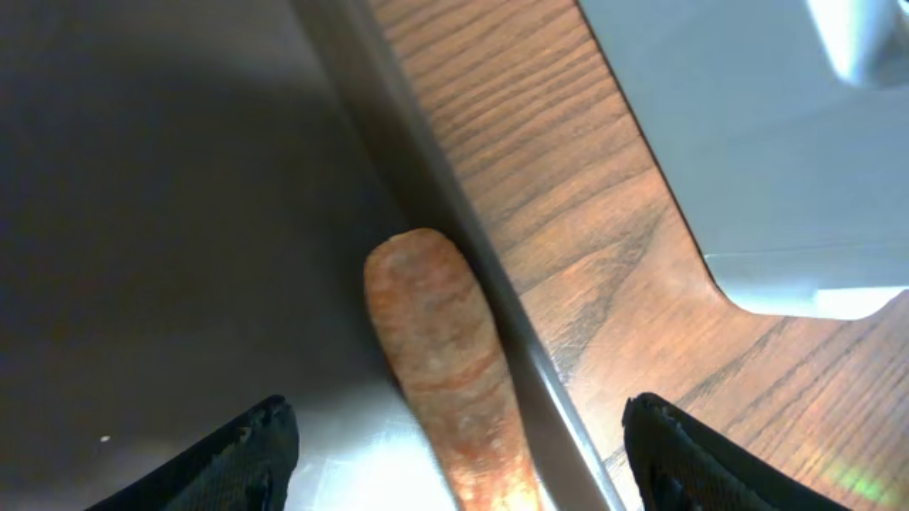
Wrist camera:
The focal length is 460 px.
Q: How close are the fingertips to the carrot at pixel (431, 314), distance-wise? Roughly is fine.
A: 2 cm
